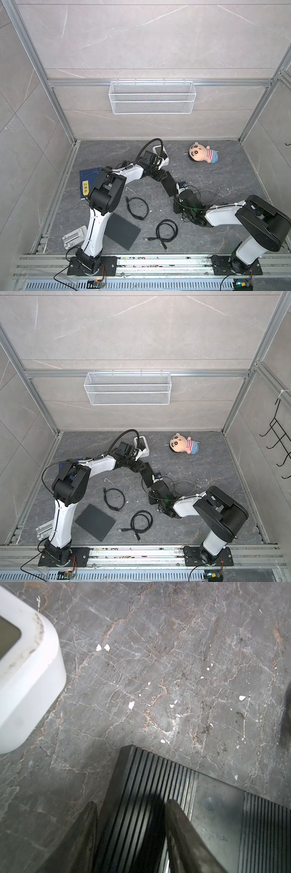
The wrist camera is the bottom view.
Does the white box at pixel (1, 695) appear deeper in the image than pixel (136, 766)? Reply YES or NO. -> NO.
How far away from the viewer does pixel (168, 667) sit? -> 6.1in.
How far is pixel (169, 697) from me, looking through this camera? -> 5.9in.
Tell me the distance between the camera and pixel (82, 637). -> 5.1in.
If I'm looking through this camera, how far away is pixel (11, 721)? -> 2.9in.
